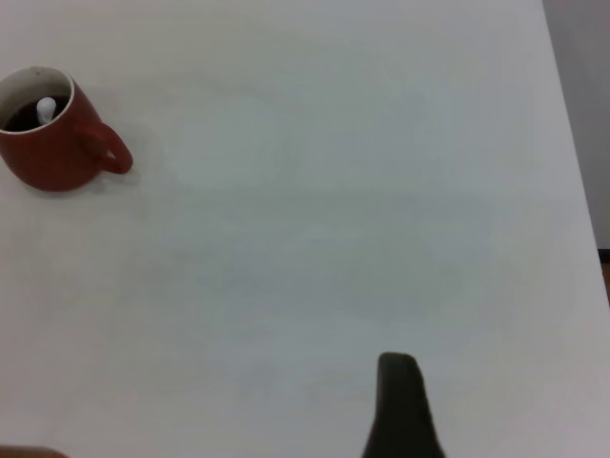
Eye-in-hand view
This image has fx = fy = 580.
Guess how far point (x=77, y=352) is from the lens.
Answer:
482mm
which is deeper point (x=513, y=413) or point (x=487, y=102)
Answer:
Point (x=487, y=102)
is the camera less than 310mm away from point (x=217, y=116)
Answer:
No
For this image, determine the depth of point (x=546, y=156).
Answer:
585mm
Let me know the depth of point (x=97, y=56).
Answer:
640mm
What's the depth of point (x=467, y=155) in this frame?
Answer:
584mm
